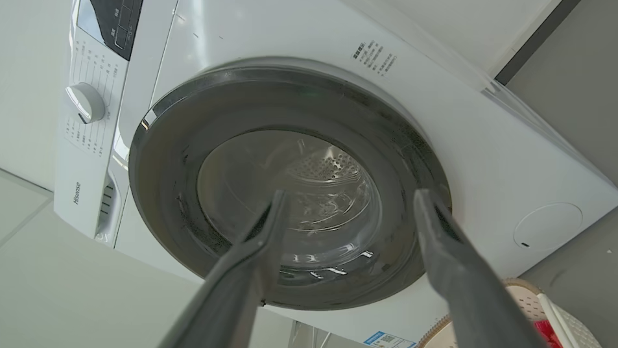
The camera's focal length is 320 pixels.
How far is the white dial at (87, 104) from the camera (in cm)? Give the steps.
Physical size ≈ 5.5 cm
Edge pixels: (79, 83), (94, 121)
Apparent size = √((94 - 79)² + (121 - 83)²) = 41 px
Distance from the camera = focal length × physical size / apparent size = 320 × 5.5 / 41 = 42.9 cm
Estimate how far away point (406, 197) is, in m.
0.457
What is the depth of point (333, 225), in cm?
63.3
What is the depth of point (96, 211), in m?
0.581
